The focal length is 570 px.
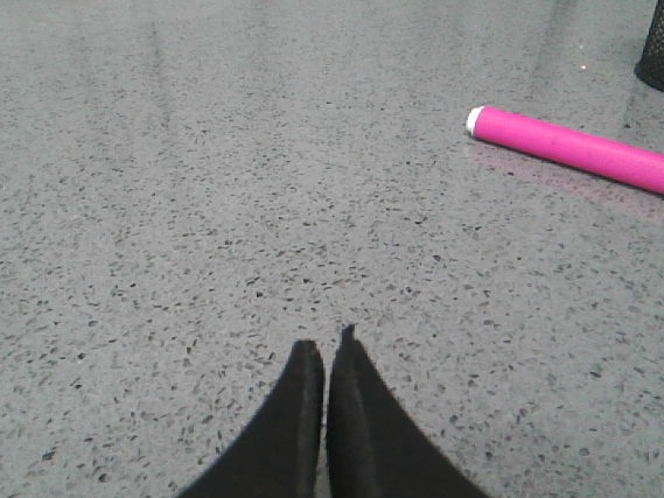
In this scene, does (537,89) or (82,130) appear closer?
(82,130)

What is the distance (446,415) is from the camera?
161 millimetres

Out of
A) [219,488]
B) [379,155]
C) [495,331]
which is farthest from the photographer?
[379,155]

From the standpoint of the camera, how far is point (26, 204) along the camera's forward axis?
0.808 feet

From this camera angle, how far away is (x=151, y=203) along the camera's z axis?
0.806ft

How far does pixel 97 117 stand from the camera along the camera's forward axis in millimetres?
315

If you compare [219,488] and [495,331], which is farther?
[495,331]

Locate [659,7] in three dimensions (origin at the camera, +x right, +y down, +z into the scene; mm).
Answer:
(188, -138, 327)

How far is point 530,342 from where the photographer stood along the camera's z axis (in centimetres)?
18.0

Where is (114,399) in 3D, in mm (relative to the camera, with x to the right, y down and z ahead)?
(-61, 42, 166)

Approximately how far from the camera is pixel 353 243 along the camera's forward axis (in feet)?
0.726

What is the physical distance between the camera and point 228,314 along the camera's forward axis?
19.2cm

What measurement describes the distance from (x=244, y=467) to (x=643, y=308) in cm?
16.4

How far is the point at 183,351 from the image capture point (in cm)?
17.9

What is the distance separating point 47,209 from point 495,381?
19.1 centimetres

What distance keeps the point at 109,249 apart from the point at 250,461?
0.548 feet

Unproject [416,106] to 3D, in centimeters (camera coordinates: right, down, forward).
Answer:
(4.7, -8.0, 32.0)

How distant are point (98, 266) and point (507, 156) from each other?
0.613 ft

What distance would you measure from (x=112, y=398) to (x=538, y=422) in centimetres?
11.8

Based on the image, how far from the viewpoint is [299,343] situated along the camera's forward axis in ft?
0.360

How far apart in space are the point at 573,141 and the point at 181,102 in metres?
0.211

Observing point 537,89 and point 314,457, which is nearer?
point 314,457

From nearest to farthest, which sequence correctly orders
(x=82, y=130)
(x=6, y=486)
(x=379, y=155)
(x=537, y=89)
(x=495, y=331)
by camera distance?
(x=6, y=486), (x=495, y=331), (x=379, y=155), (x=82, y=130), (x=537, y=89)
